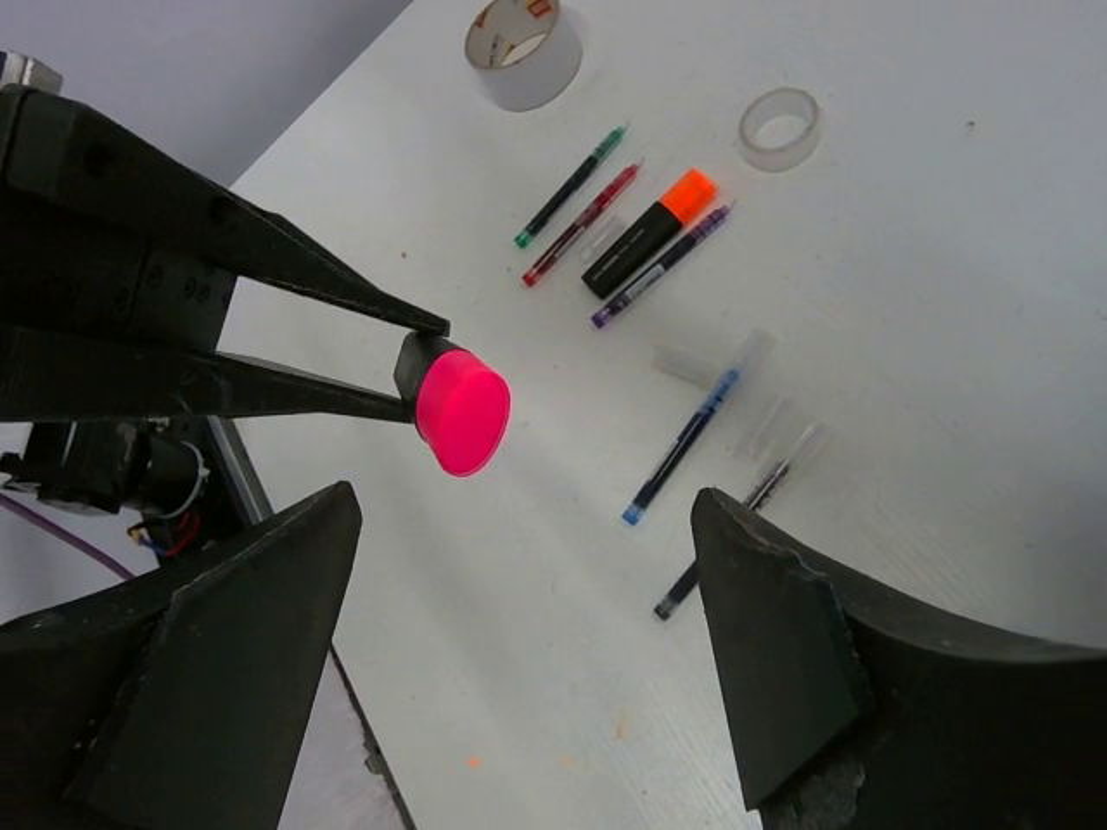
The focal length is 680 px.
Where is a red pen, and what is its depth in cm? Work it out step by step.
Position in the image: (620, 182)
Edges: (525, 283), (640, 161)
Apparent size = sqrt((640 - 525)^2 + (283 - 161)^2) = 168 px
Actual size ≈ 12.0 cm
Depth = focal length * actual size / apparent size = 680 * 12.0 / 168 = 48.6 cm
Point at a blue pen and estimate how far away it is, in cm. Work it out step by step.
Position in the image: (755, 346)
Edges: (628, 523), (765, 335)
Apparent size = sqrt((765 - 628)^2 + (523 - 335)^2) = 233 px
Actual size ≈ 14.2 cm
Depth = focal length * actual size / apparent size = 680 * 14.2 / 233 = 41.4 cm
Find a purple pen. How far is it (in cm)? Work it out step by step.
Position in the image: (716, 217)
Edges: (596, 324), (729, 206)
Apparent size = sqrt((729 - 596)^2 + (324 - 206)^2) = 178 px
Actual size ≈ 11.7 cm
Depth = focal length * actual size / apparent size = 680 * 11.7 / 178 = 44.7 cm
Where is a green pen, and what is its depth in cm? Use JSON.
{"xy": [613, 139], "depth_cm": 50.1}
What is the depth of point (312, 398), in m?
0.207
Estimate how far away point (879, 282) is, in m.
0.395
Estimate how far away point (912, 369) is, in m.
0.374
